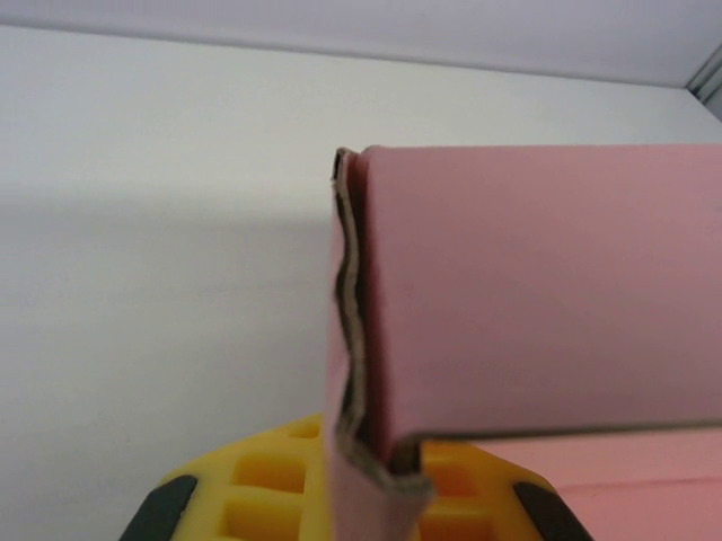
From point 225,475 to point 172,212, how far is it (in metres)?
0.251

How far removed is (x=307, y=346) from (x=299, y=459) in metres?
0.181

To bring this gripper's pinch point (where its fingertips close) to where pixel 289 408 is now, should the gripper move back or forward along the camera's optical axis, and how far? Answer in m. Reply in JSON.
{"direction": "forward", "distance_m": 0.134}

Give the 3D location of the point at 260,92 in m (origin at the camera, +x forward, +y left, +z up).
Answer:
(0.380, 0.084, 0.153)

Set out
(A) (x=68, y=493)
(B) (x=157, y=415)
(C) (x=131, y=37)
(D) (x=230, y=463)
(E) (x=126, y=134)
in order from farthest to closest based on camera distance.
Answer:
1. (C) (x=131, y=37)
2. (E) (x=126, y=134)
3. (B) (x=157, y=415)
4. (A) (x=68, y=493)
5. (D) (x=230, y=463)

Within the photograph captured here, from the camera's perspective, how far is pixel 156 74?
14.39 inches

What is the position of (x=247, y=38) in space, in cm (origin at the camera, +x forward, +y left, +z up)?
(43.3, 10.8, 22.8)

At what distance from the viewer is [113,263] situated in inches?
10.03

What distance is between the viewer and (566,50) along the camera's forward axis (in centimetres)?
51.4

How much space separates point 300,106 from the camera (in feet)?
1.250

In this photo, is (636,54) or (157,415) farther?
(636,54)

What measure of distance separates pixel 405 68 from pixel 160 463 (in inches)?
16.40

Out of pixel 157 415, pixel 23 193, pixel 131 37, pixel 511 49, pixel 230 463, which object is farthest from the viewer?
pixel 511 49

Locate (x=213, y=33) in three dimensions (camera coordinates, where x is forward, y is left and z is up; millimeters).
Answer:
(422, 138, 229)

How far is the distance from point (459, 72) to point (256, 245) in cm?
32.6

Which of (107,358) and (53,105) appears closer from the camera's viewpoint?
(107,358)

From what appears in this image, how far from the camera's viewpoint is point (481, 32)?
0.480 metres

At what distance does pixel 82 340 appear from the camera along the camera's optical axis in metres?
0.225

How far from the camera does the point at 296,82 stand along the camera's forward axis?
400mm

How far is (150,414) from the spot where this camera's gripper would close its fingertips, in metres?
0.159

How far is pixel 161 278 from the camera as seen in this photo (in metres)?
0.255

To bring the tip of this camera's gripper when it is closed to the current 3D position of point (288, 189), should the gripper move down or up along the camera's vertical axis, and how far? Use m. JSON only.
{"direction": "up", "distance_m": 0.093}

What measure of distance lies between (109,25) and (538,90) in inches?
17.19

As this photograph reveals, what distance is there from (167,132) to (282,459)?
31.7cm

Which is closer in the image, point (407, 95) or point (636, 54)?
point (407, 95)

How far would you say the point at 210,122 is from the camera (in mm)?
345

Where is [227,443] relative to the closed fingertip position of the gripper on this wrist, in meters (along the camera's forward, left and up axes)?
(0.118, 0.064, -0.049)
